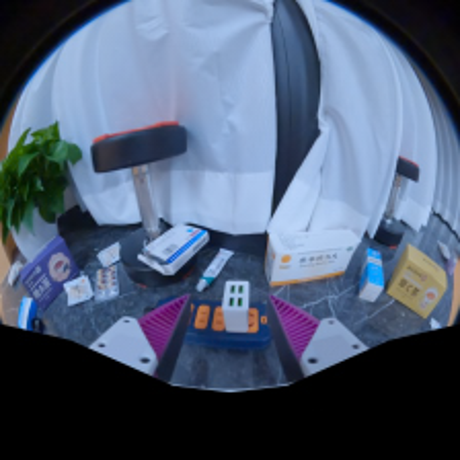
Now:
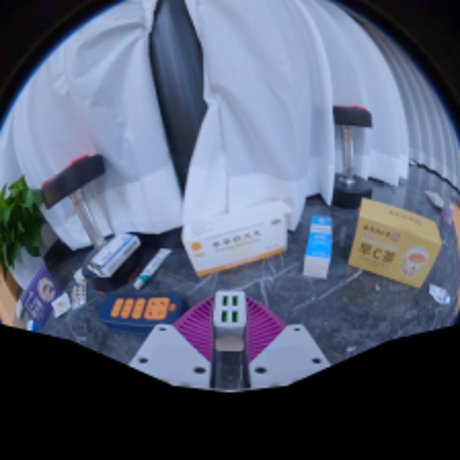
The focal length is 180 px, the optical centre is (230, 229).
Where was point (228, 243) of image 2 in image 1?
[312, 260]
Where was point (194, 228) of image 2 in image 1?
[283, 240]
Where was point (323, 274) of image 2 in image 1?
[373, 298]
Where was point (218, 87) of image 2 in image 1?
[334, 112]
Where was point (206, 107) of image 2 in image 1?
[317, 126]
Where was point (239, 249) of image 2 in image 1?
[316, 267]
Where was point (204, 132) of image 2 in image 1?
[314, 150]
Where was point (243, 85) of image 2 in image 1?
[356, 122]
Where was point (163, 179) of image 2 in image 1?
[262, 182]
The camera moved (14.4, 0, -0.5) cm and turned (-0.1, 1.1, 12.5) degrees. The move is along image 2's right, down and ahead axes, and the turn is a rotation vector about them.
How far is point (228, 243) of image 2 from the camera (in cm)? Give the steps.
Match in image 1: (312, 260)
Lens distortion: too large to triangulate
Estimated depth: about 28.9 cm
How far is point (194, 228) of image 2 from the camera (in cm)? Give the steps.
Match in image 1: (283, 240)
Lens distortion: small
With the camera's turn undone = (283, 240) rotated by (0.1, -1.1, -12.5) degrees = (280, 228)
Parallax in x = 280 - 194 = 86 px
Pixels from centre = 280 - 230 = 50 px
Depth = (focal length * move right - pixels from centre * move ahead) / parallax = (180 * 14.4 - 50 * (-0.5)) / 86 = (2592 - (-25)) / 86 = 2617 / 86 = 30.4 cm
